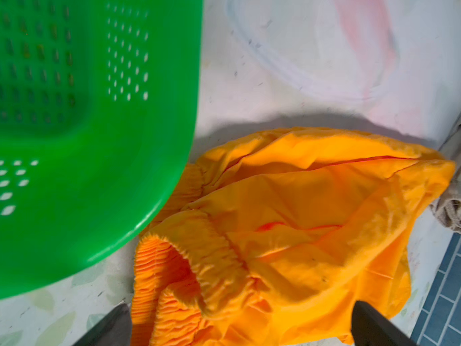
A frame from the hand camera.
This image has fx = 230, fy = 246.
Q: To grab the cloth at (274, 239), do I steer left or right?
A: Right
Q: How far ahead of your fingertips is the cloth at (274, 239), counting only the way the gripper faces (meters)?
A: 0.073 meters
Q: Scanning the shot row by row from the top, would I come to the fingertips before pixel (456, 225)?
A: No
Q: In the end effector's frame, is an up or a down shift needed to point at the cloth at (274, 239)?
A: Down
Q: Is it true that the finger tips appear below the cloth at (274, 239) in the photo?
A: Yes
